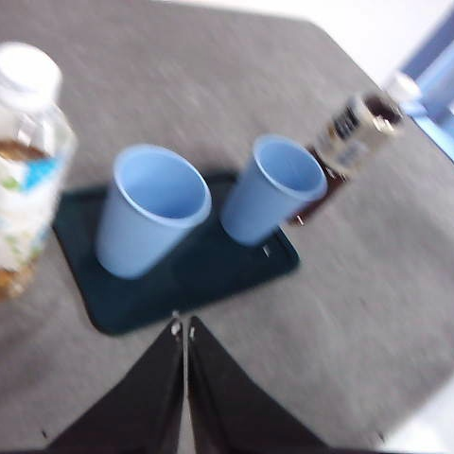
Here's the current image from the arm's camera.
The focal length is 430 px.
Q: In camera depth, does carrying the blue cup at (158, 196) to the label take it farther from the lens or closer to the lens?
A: closer
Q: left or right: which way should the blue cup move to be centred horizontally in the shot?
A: right
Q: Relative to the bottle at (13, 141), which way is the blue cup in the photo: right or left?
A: right
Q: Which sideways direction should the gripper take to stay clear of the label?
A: right
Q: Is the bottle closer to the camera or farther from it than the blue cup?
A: closer
